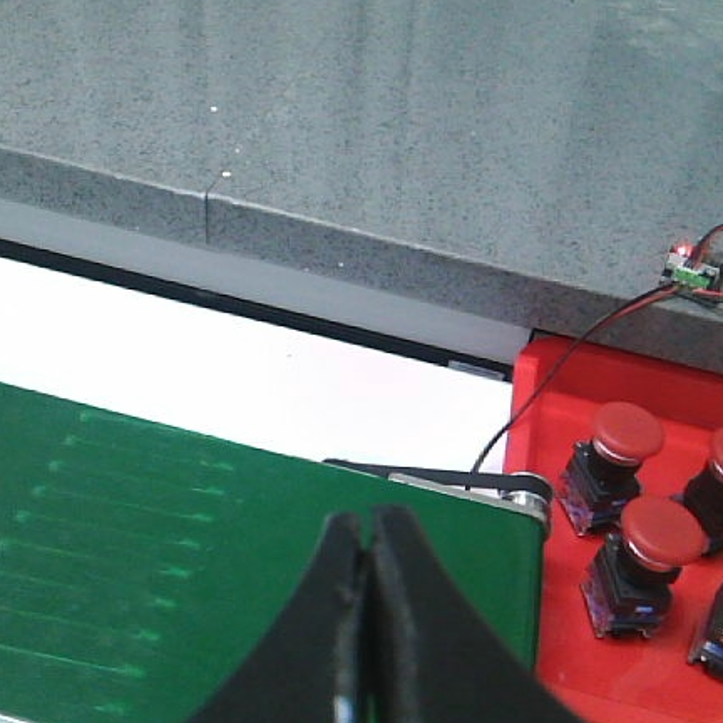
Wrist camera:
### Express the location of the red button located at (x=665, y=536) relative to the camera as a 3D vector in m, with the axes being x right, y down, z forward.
(0.140, 0.085, 0.381)

